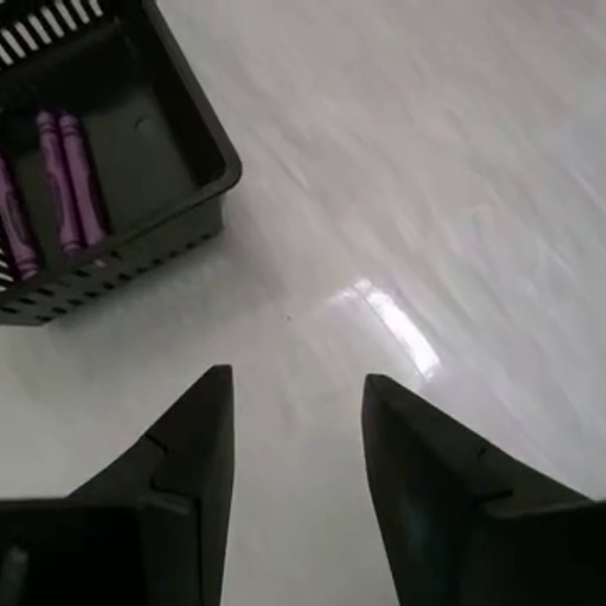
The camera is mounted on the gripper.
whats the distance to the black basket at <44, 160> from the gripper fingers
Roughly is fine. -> 18 cm
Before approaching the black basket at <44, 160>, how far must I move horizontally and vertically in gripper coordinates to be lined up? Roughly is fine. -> left by 10 cm; up by 3 cm
